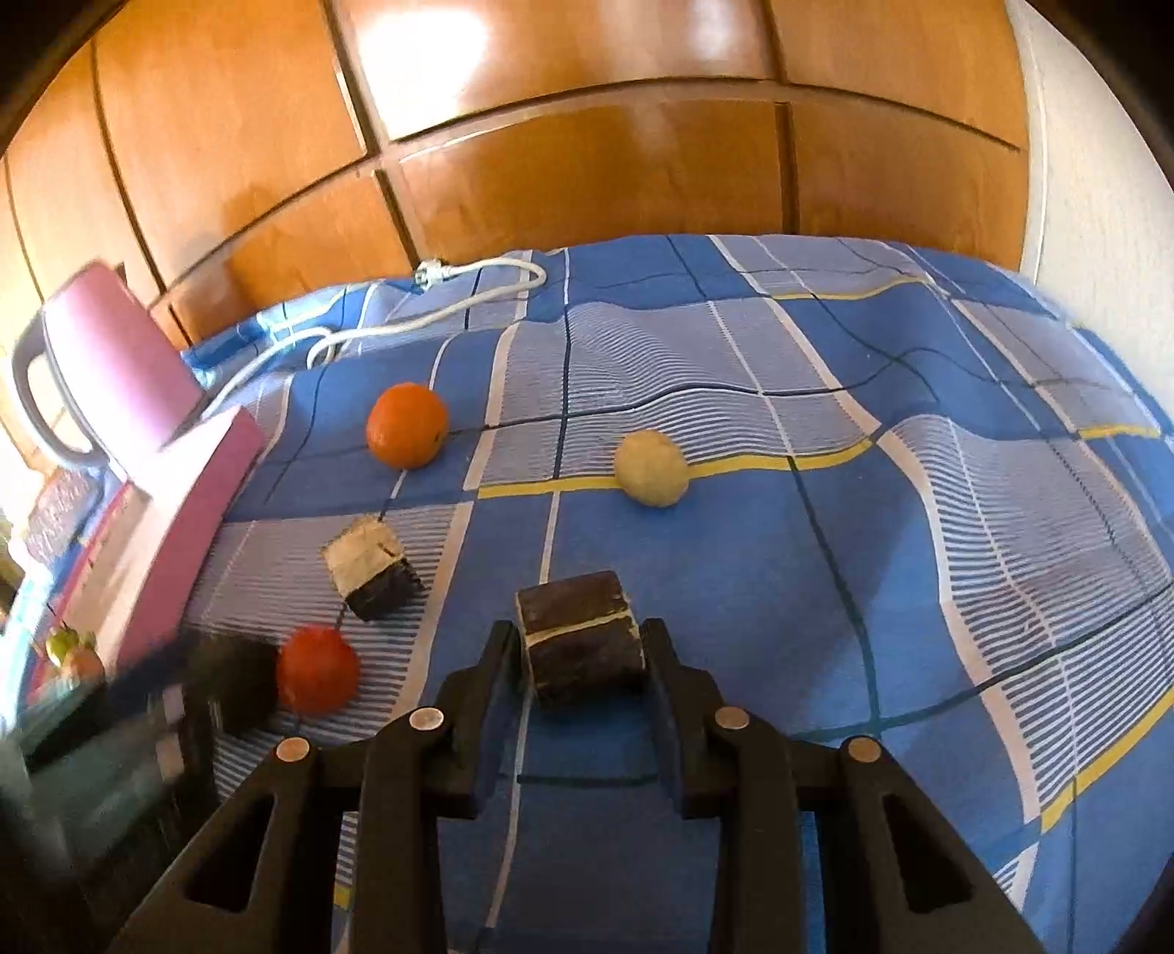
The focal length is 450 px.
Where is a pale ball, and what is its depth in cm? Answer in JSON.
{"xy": [652, 467], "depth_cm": 14.8}
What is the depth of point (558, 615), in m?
0.103
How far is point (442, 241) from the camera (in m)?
0.380
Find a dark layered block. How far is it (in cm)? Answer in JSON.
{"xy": [579, 635], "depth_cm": 10.0}
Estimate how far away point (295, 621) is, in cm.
14.9
